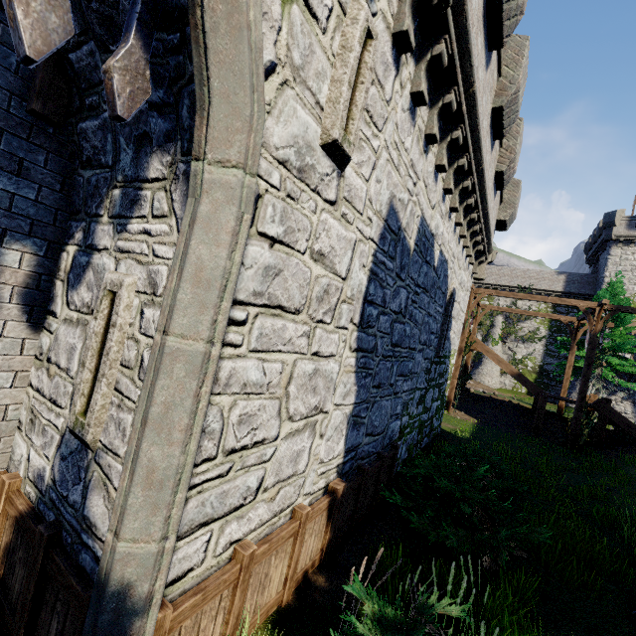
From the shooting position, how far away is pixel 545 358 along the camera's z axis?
4028 cm

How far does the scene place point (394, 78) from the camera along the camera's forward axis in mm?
4246

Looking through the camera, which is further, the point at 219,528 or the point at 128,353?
the point at 219,528

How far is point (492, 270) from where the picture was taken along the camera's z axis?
1740 inches

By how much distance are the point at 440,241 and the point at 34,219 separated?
7.86 m

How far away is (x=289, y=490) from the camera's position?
3885mm

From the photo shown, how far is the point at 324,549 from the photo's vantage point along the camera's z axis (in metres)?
4.63

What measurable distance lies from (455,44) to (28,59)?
558 centimetres

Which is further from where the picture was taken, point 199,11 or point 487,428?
point 487,428

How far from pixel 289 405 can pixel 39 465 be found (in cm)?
256

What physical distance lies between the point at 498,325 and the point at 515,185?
33760mm

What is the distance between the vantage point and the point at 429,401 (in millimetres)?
10938

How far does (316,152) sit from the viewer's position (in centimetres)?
313

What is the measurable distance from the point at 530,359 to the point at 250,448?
1864 inches

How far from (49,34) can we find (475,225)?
11289mm

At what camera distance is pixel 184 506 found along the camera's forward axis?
7.93ft

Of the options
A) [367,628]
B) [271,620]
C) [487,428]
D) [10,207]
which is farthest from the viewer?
[487,428]

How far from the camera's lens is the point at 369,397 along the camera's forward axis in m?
5.77

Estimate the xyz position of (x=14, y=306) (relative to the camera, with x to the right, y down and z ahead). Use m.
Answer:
(-3.22, -0.12, 3.38)

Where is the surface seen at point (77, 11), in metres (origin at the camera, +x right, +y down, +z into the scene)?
(-2.07, -2.63, 2.73)

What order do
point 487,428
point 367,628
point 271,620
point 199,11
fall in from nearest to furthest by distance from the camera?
point 199,11 → point 367,628 → point 271,620 → point 487,428

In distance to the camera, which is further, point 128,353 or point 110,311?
point 110,311

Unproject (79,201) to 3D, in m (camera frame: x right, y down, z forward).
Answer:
(-2.62, -1.29, 3.51)
